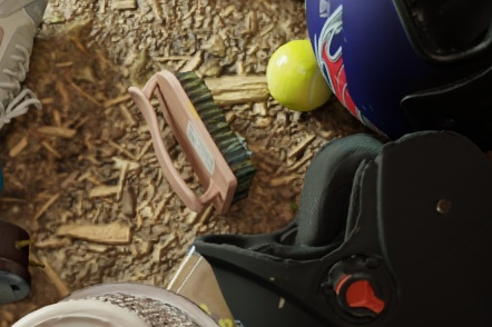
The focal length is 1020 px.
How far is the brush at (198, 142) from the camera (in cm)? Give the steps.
Edge pixels: (153, 75), (231, 206)
Real size across the view ≈ 14.1 cm
Apparent size = √((231 - 153)² + (206 - 75)²) = 152 px
Distance = focal length × real size / apparent size = 1020 × 14.1 / 152 = 94.6 cm
